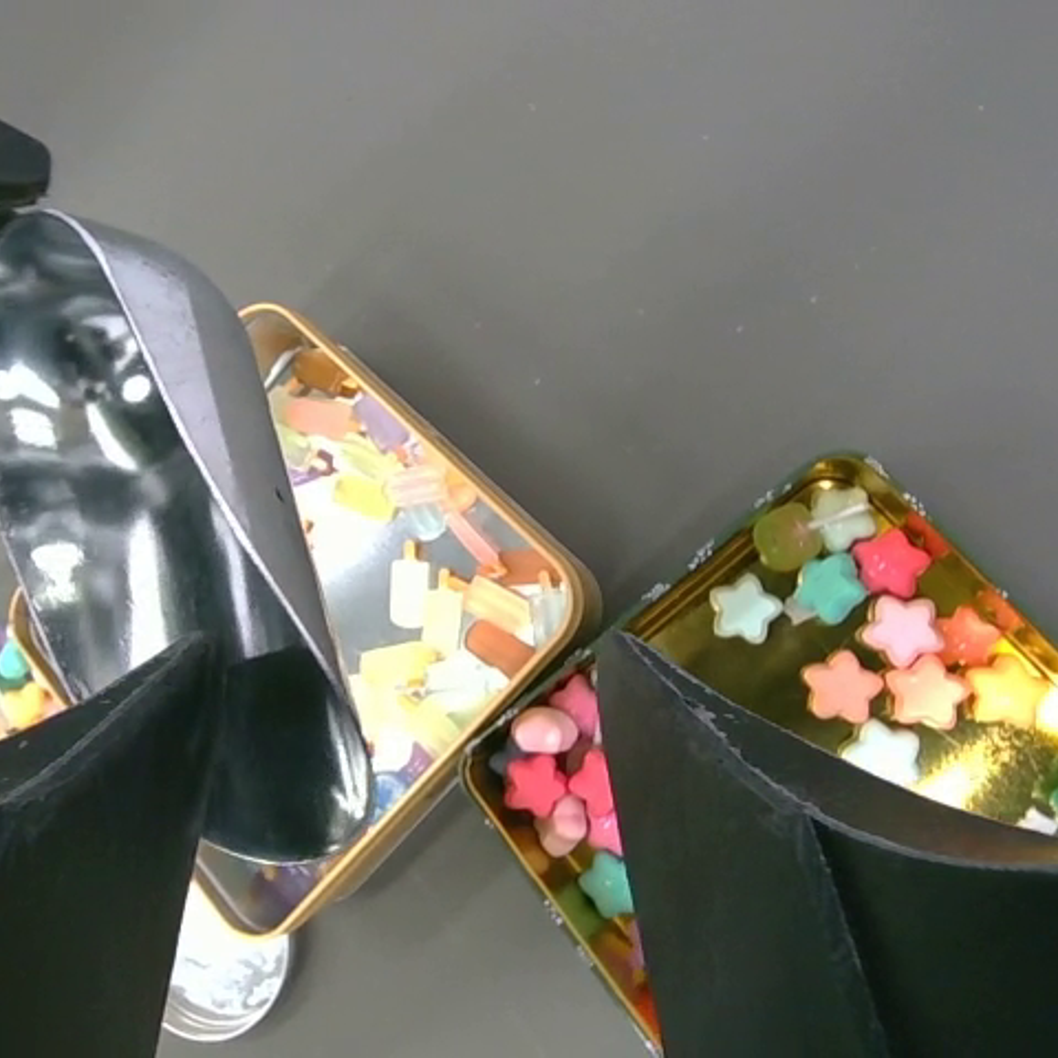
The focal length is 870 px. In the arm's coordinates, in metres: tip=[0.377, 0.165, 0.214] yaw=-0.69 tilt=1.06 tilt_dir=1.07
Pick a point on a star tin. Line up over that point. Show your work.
Star tin: pixel (829, 640)
Where the gripper would land: (565, 662)
Error right in the image: about 0.088 m
Error up in the image: about 0.006 m
Image right, in the arm's axes = (cos(yaw), sin(yaw)) = (cos(-0.69), sin(-0.69)) = (0.771, -0.637)
Image up, in the arm's axes = (-sin(yaw), cos(yaw)) = (0.637, 0.771)
Move = error right * image right + error up * image up = 0.088 * (0.771, -0.637) + 0.006 * (0.637, 0.771) = (0.072, -0.051) m
Goal = tip + move = (0.377, 0.165) + (0.072, -0.051) = (0.449, 0.114) m
Distance to move = sqrt(0.072^2 + (-0.051)^2) = 0.088 m
Lined up to begin with (within 0.02 m)? 0.088 >= 0.02, so no
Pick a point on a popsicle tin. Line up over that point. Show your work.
Popsicle tin: pixel (413, 574)
Where the gripper would land: (565, 662)
Error right in the image: about -0.068 m
Error up in the image: about 0.036 m
Image right, in the arm's axes = (cos(yaw), sin(yaw)) = (cos(-0.69), sin(-0.69)) = (0.771, -0.637)
Image up, in the arm's axes = (-sin(yaw), cos(yaw)) = (0.637, 0.771)
Move = error right * image right + error up * image up = -0.068 * (0.771, -0.637) + 0.036 * (0.637, 0.771) = (-0.029, 0.071) m
Goal = tip + move = (0.377, 0.165) + (-0.029, 0.071) = (0.348, 0.236) m
Distance to move = sqrt((-0.029)^2 + 0.071^2) = 0.077 m
Lined up to begin with (within 0.02 m)? 0.077 >= 0.02, so no
